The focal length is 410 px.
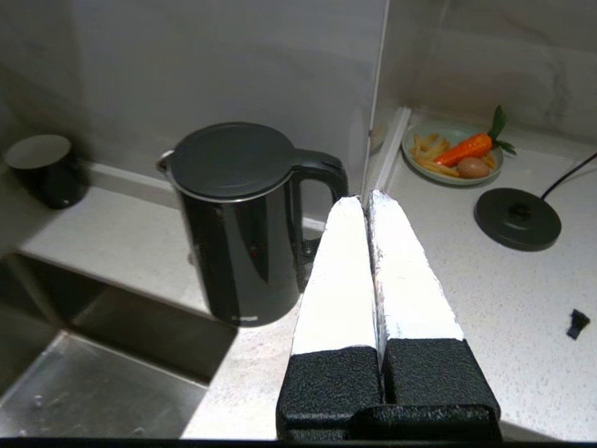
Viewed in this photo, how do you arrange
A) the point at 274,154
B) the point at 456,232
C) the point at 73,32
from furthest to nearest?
1. the point at 456,232
2. the point at 73,32
3. the point at 274,154

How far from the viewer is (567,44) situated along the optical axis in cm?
68.9

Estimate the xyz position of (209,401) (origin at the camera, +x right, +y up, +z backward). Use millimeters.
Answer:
(-103, -208, -482)

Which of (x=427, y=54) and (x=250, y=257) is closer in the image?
(x=250, y=257)

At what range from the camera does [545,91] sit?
2.470ft

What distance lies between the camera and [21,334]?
26.62 inches

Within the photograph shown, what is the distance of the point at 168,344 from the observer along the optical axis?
66.4cm

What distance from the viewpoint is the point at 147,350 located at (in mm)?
710

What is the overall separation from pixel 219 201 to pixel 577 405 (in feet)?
1.572

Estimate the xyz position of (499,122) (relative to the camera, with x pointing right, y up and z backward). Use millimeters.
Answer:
(387, 195, -762)

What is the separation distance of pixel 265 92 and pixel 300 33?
0.289ft

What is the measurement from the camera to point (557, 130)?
0.794 m

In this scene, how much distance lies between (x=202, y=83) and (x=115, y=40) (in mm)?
118

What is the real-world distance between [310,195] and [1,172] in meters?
0.506

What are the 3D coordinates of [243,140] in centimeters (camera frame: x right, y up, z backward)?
(-5.9, 9.0, -45.4)

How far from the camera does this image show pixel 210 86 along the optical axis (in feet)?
1.704

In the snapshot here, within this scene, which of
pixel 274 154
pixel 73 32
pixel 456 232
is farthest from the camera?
pixel 456 232

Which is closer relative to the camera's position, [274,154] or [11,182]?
[274,154]

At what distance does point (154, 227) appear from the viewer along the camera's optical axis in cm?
66.8

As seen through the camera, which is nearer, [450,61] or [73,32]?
[73,32]

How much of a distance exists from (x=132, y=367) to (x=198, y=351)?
6.11 inches

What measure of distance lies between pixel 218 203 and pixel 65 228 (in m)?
0.393

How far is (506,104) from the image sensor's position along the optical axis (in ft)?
2.616
